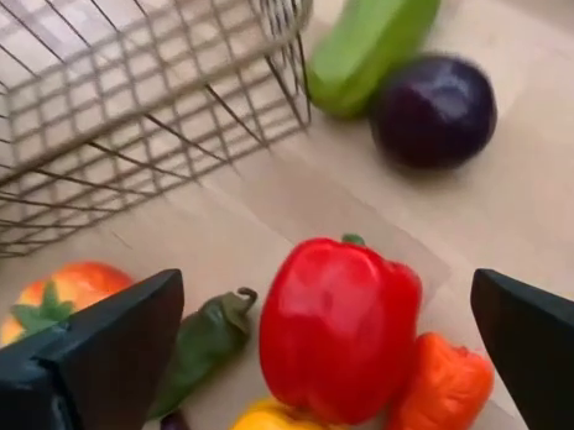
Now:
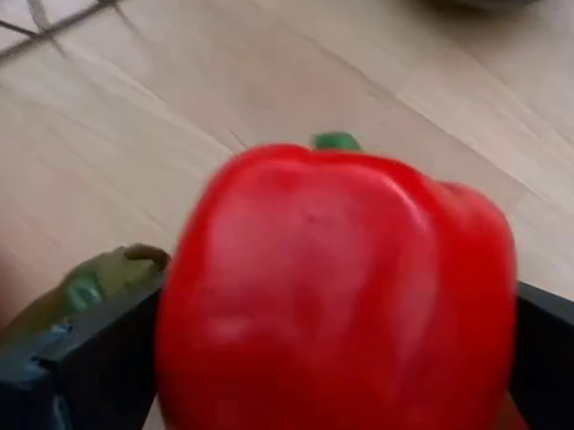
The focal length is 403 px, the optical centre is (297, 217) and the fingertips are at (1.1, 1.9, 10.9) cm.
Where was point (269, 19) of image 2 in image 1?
[312, 171]
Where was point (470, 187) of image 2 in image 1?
[405, 264]
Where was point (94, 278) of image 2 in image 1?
[220, 305]
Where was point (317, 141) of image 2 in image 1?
[343, 238]
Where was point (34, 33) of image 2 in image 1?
[186, 177]
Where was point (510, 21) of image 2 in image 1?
[440, 178]
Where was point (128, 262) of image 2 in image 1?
[237, 296]
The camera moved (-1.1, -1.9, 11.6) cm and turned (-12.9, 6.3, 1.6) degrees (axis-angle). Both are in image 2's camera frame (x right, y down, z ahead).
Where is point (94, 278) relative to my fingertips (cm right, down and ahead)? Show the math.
In image 1: (220, 305)
Lens distortion: small
Without the rotation = (220, 305) rotated by (12.9, -6.3, -1.6) degrees = (176, 217)
Parallax in x = 176 - 94 = 82 px
Pixels from centre = 176 - 297 = -121 px
Depth = (focal length * move right - pixels from centre * move ahead) / parallax = (403 * (-1.1) - (-121) * 11.6) / 82 = (-443.3 - (-1403.6)) / 82 = 960.3 / 82 = 11.7 cm
Right of the camera = (x - centre x) * depth / focal length = (94 - 297) * 11.7 / 403 = -5.9 cm
Down from the camera = (y - centre y) * depth / focal length = (278 - 217) * 11.7 / 403 = 1.8 cm
From the fingertips = (right, down, depth) - fingertips = (-5.9, 1.8, 11.7) - (1.1, 1.9, 10.9) = (-7.0, -0.1, 0.8) cm
Between the fingers? no
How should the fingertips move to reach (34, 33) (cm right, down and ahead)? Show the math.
In image 1: (186, 177)
Lens distortion: small
Without the rotation = (186, 177) rotated by (12.9, -6.3, -1.6) degrees = (127, 82)
Parallax in x = 127 - 34 = 93 px
Pixels from centre = 127 - 297 = -170 px
Depth = (focal length * move right - pixels from centre * move ahead) / parallax = (403 * (-1.1) - (-170) * 11.6) / 93 = (-443.3 - (-1972)) / 93 = 1528.7 / 93 = 16.4 cm
Right of the camera ≈ -10.9 cm
Down from the camera ≈ -7.7 cm
From the fingertips = (right, down, depth) - fingertips = (-10.9, -7.7, 16.4) - (1.1, 1.9, 10.9) = (-12.0, -9.6, 5.5) cm
Between the fingers? no
